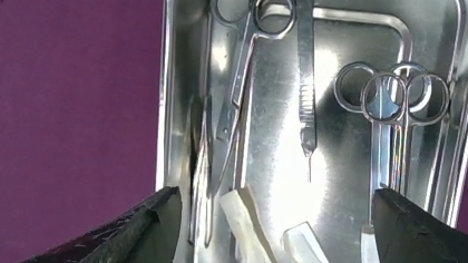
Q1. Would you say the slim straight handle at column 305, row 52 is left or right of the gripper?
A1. Right.

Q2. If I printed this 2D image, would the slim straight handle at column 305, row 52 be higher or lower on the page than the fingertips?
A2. Higher.

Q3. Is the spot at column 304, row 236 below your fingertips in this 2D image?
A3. Yes.

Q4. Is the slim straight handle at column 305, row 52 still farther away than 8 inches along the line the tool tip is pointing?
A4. No.

